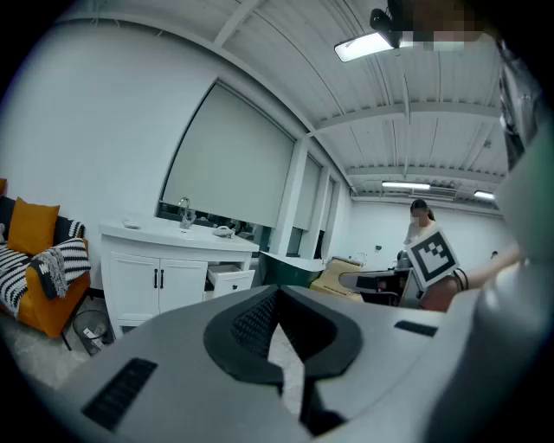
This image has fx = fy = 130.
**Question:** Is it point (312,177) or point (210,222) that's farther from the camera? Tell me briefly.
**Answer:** Point (312,177).

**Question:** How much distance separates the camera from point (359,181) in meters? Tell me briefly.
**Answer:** 3.59 m or so.

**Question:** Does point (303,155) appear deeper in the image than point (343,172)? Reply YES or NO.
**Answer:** NO

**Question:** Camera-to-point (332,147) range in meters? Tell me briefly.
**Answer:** Estimated at 2.54 m.

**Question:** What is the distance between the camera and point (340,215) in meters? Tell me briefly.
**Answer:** Close to 3.55 m.

